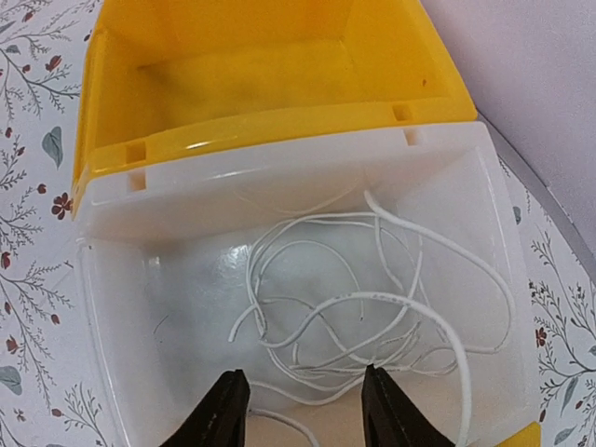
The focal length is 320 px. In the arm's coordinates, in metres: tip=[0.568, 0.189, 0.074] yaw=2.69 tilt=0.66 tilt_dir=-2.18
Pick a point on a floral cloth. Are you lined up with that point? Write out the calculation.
Floral cloth: at (50, 404)
Spot straight below the gripper: (289, 350)
Error right in the picture ~ -0.150 m
Error up in the picture ~ -0.047 m
Picture right, in the arm's axes = (cos(yaw), sin(yaw)) = (cos(2.69), sin(2.69)) = (-0.900, 0.436)
Picture up, in the arm's axes = (-sin(yaw), cos(yaw)) = (-0.436, -0.900)
Move = error right * picture right + error up * picture up = -0.150 * (-0.900, 0.436) + (-0.047) * (-0.436, -0.900) = (0.155, -0.023) m
Goal = tip + move = (0.568, 0.189) + (0.155, -0.023) = (0.723, 0.166) m
Length of the move = sqrt(0.155**2 + (-0.023)**2) = 0.157 m
Lined up (within 0.02 m)? 0.157 >= 0.02, so no
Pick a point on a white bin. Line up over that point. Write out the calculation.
White bin: at (172, 289)
Spot straight below the gripper: (289, 350)
Error right in the picture ~ -0.060 m
Error up in the picture ~ 0.032 m
Picture right, in the arm's axes = (cos(yaw), sin(yaw)) = (cos(2.69), sin(2.69)) = (-0.900, 0.436)
Picture up, in the arm's axes = (-sin(yaw), cos(yaw)) = (-0.436, -0.900)
Move = error right * picture right + error up * picture up = -0.060 * (-0.900, 0.436) + 0.032 * (-0.436, -0.900) = (0.040, -0.055) m
Goal = tip + move = (0.568, 0.189) + (0.040, -0.055) = (0.608, 0.134) m
Length of the move = sqrt(0.040**2 + (-0.055)**2) = 0.068 m
Lined up before moving (within 0.02 m)? 0.068 >= 0.02, so no
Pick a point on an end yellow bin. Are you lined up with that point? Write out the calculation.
End yellow bin: at (189, 78)
Spot straight below the gripper: (289, 350)
Error right in the picture ~ -0.060 m
Error up in the picture ~ 0.159 m
Picture right, in the arm's axes = (cos(yaw), sin(yaw)) = (cos(2.69), sin(2.69)) = (-0.900, 0.436)
Picture up, in the arm's axes = (-sin(yaw), cos(yaw)) = (-0.436, -0.900)
Move = error right * picture right + error up * picture up = -0.060 * (-0.900, 0.436) + 0.159 * (-0.436, -0.900) = (-0.015, -0.169) m
Goal = tip + move = (0.568, 0.189) + (-0.015, -0.169) = (0.553, 0.020) m
Length of the move = sqrt((-0.015)**2 + (-0.169)**2) = 0.170 m
Lined up (within 0.02 m)? 0.170 >= 0.02, so no
